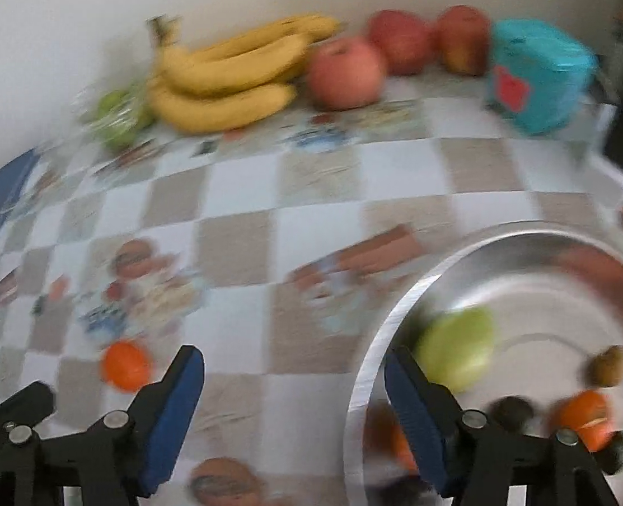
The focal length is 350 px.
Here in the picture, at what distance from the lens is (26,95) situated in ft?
1.300

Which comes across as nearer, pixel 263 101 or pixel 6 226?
pixel 263 101

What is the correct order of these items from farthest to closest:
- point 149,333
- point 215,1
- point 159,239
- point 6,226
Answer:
point 6,226, point 215,1, point 159,239, point 149,333

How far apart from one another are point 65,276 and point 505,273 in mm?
390

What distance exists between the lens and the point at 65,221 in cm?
32.9

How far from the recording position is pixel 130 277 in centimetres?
26.7

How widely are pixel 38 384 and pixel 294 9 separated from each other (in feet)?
1.457

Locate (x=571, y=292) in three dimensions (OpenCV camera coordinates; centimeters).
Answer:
(17.6, 2.5, 18.2)

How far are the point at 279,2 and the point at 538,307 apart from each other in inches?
16.28

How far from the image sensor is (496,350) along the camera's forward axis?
0.599ft

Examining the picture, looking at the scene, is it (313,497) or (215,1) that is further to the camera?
(215,1)

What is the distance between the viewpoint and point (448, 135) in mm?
272

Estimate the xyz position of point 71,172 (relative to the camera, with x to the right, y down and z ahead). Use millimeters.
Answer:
(-334, -116, 387)

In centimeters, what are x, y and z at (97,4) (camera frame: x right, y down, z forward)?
(-28.2, -34.2, 30.4)

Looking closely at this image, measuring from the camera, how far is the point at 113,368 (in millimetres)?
196

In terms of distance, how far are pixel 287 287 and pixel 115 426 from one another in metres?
0.173

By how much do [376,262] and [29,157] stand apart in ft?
2.183

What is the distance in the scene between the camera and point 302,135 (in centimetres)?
30.4

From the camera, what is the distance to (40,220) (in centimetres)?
34.5

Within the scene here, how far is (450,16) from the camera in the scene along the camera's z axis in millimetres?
280

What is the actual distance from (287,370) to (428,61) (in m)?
0.330

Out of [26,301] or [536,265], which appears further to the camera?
[26,301]

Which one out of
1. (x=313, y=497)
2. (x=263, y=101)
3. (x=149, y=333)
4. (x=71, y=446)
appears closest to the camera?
(x=71, y=446)
